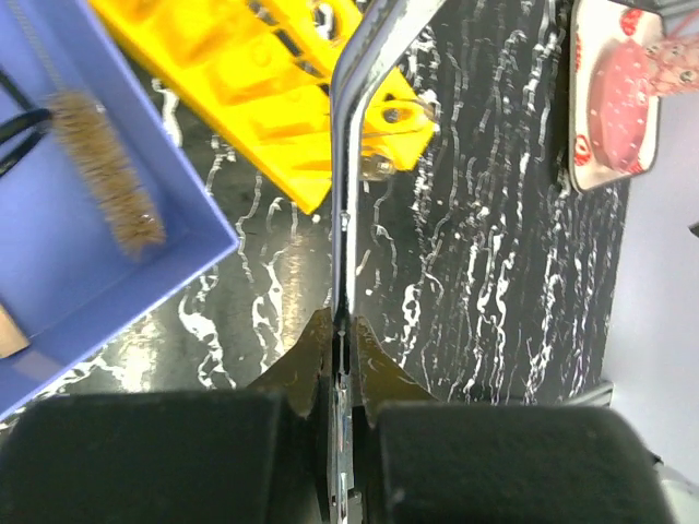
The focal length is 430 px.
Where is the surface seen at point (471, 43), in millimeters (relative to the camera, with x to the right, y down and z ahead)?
(125, -232, 439)

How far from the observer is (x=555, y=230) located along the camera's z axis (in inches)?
24.17

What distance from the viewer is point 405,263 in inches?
16.59

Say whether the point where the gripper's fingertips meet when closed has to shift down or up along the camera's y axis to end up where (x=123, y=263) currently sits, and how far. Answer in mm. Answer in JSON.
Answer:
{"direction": "up", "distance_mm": 21}

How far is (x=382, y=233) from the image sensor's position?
1.296 ft

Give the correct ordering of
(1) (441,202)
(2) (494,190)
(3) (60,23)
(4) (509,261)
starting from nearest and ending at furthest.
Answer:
(3) (60,23) → (1) (441,202) → (2) (494,190) → (4) (509,261)

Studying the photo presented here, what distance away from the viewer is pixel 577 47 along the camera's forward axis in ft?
1.839

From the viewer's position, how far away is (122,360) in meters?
0.267

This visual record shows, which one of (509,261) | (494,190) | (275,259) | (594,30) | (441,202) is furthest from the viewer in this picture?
(594,30)

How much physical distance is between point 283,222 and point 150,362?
13.5cm

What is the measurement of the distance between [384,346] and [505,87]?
1.553ft

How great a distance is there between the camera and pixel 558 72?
1.834 feet

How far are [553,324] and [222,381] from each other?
1.730 ft

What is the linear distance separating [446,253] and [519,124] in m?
0.198

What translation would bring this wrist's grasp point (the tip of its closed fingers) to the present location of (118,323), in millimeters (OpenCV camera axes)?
(-108, 8, 50)

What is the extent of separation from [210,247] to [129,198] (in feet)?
0.182

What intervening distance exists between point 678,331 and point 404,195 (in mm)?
699

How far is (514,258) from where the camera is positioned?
551 millimetres

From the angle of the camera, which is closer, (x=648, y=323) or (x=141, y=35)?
(x=141, y=35)

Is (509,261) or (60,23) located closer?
(60,23)

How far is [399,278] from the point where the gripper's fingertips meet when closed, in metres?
0.273

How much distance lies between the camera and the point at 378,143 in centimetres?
26.2

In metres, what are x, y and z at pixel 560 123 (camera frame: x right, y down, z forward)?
(0.288, -0.195, 0.580)

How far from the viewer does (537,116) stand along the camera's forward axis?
1.773ft

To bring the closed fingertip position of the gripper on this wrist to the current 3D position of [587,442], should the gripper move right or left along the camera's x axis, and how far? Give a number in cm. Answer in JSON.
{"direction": "right", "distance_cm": 2.0}

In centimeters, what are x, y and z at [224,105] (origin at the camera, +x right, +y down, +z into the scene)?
(-8.0, -10.2, 26.9)

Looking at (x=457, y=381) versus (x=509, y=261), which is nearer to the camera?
(x=457, y=381)
